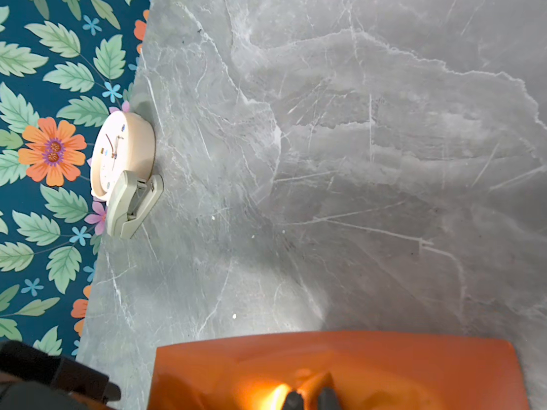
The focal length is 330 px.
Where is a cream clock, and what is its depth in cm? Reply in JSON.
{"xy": [124, 181], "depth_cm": 42.3}
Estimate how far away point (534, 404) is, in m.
0.167
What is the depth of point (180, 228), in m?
0.401
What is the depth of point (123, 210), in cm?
43.9
